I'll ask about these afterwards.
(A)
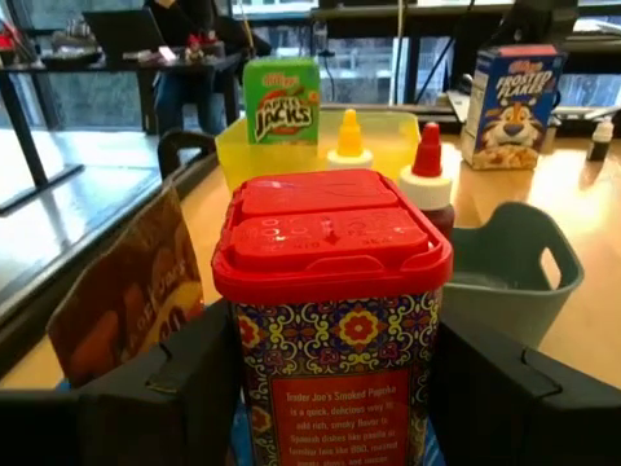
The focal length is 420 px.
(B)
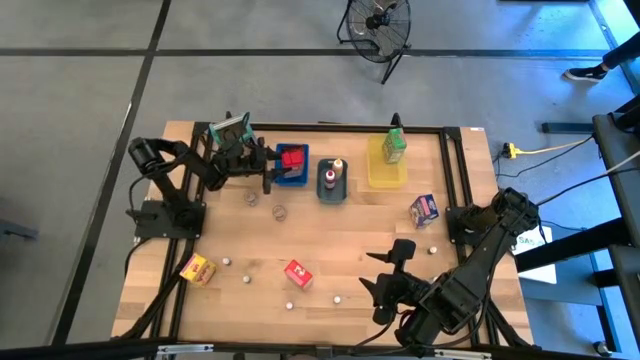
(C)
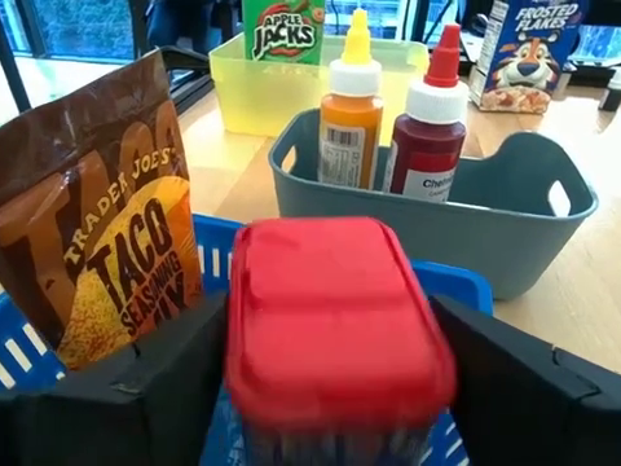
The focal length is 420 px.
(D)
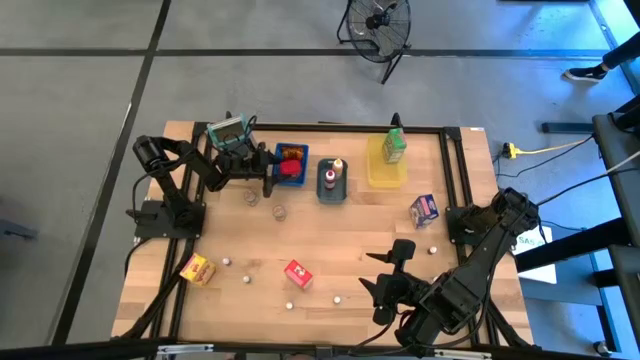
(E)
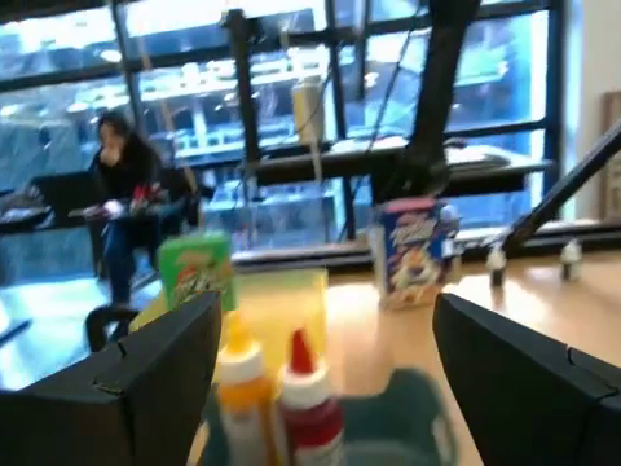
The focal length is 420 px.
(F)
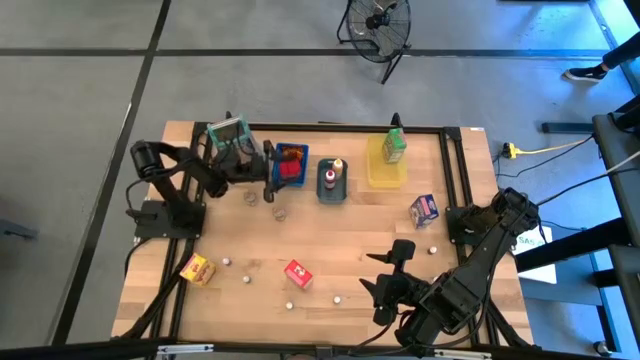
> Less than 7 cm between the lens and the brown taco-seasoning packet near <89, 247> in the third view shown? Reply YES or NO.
NO.
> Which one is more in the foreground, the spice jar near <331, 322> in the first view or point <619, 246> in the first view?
The spice jar near <331, 322> in the first view.
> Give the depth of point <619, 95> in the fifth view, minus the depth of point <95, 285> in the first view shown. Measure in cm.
291.1 cm.
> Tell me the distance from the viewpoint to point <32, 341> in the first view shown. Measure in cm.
24.8 cm.
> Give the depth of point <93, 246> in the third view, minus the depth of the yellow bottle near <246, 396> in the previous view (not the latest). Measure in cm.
-14.8 cm.
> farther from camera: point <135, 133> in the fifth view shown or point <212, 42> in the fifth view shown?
Point <212, 42> in the fifth view shown.
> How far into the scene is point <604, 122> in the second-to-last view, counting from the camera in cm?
307.2 cm.
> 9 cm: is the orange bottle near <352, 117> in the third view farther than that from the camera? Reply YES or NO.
YES.
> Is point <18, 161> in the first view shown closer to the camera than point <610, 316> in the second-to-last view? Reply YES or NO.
NO.
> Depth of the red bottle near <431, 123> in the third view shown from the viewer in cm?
19.8 cm.
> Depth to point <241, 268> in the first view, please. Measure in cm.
7.8 cm.
